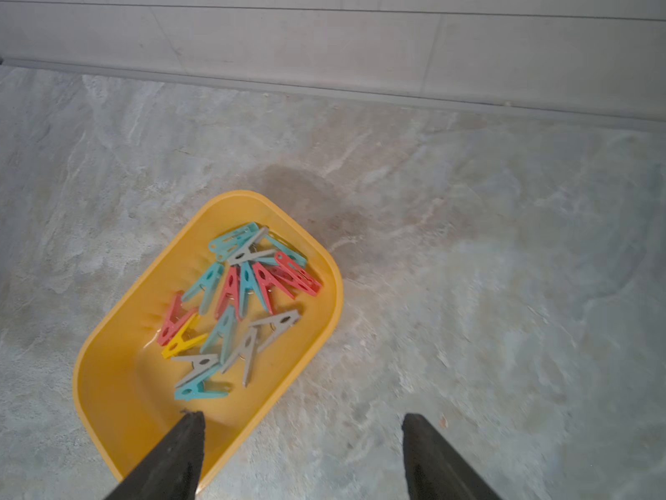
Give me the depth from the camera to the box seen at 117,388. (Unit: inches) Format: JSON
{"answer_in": 10.5}
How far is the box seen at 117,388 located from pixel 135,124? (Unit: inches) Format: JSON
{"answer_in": 13.0}
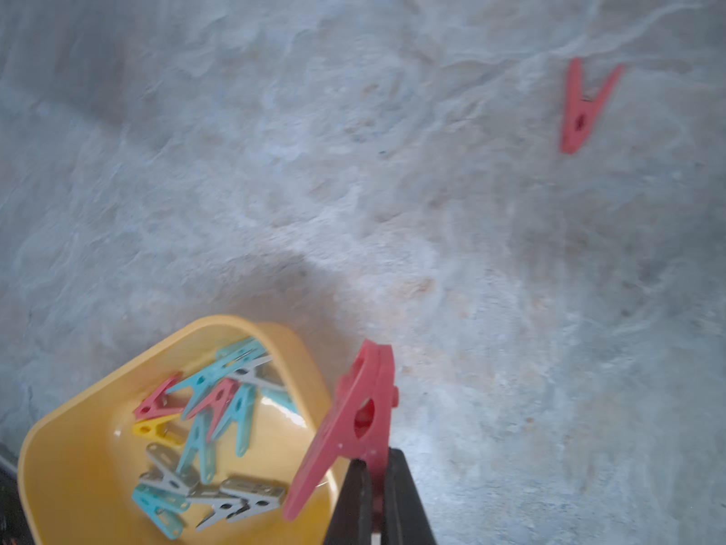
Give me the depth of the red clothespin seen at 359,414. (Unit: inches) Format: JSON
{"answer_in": 3.3}
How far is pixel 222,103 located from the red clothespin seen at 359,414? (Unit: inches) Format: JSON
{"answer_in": 11.9}
